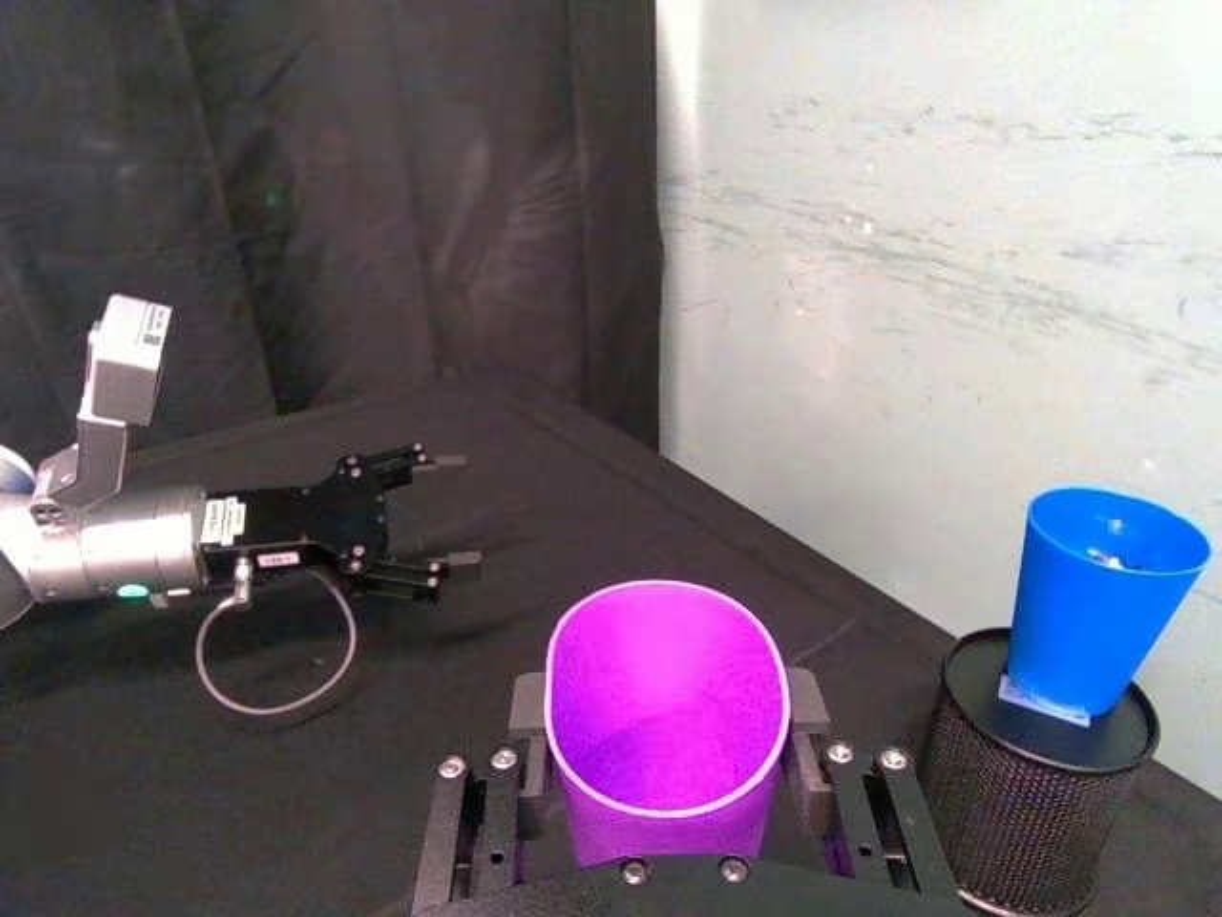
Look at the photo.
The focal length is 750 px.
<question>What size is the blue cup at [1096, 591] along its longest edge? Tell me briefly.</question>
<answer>Somewhere around 0.098 m.</answer>
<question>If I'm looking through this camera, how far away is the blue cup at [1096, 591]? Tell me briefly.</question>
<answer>0.280 m from the camera.</answer>
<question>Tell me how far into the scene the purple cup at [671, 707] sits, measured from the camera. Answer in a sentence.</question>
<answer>I'd say 0.174 m.</answer>
